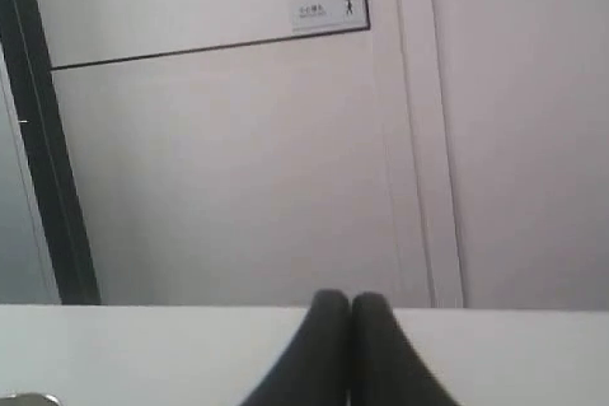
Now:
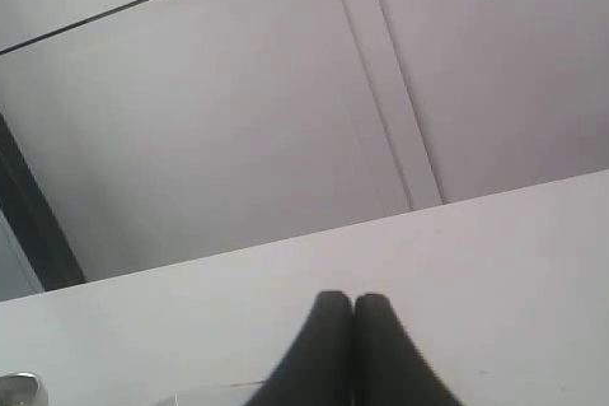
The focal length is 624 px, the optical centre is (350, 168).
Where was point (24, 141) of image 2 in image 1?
[75, 151]
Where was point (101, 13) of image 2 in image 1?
[178, 50]
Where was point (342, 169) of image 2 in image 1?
[370, 244]
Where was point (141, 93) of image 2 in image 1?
[196, 131]
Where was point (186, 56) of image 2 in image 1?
[247, 106]
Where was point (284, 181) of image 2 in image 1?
[311, 243]
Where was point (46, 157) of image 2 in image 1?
[91, 169]
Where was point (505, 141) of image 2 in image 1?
[536, 254]
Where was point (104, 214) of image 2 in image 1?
[132, 235]
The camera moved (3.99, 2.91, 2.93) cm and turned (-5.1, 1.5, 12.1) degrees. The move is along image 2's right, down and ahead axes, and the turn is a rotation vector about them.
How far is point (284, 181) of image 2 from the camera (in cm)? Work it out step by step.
Same point in image 1: (311, 243)
Lens distortion: small
Corrected for the turn = (311, 243) rotated by (5.1, -1.5, -12.1) degrees = (306, 196)
Parallax in x = 306 - 284 = 22 px
Pixels from centre = 306 - 350 = -44 px
Depth = (focal length * move right - pixels from centre * move ahead) / parallax = (624 * 3.99 - (-44) * 2.93) / 22 = (2489.76 - (-128.92)) / 22 = 2618.68 / 22 = 119.0 cm
